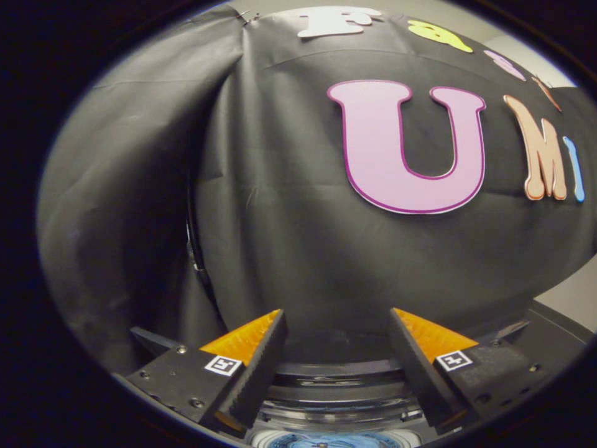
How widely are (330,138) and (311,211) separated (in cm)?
13.3

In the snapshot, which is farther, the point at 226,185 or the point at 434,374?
the point at 226,185

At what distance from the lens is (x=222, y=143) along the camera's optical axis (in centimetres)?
29.5

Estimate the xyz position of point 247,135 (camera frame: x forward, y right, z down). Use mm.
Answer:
(301, -91, -164)

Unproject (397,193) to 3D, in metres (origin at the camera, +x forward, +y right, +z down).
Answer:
(0.272, 0.143, -0.054)

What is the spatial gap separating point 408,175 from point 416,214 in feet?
0.230

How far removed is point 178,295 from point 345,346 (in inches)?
13.19

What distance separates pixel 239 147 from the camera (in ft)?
0.989

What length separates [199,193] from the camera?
304 mm

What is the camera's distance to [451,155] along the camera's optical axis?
9.46 inches

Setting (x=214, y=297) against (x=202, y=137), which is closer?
(x=202, y=137)

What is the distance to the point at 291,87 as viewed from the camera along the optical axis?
0.941ft

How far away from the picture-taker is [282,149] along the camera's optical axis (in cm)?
30.3

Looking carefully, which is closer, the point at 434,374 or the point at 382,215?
the point at 434,374

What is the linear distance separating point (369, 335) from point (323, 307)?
12.0 cm

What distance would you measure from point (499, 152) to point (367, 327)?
462mm

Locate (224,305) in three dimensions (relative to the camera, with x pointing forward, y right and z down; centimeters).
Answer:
(32.9, -14.2, 16.4)

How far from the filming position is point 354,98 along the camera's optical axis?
26.3cm

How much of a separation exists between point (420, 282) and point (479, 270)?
0.418 ft

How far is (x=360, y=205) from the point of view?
290 millimetres

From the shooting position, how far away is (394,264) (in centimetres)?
29.0
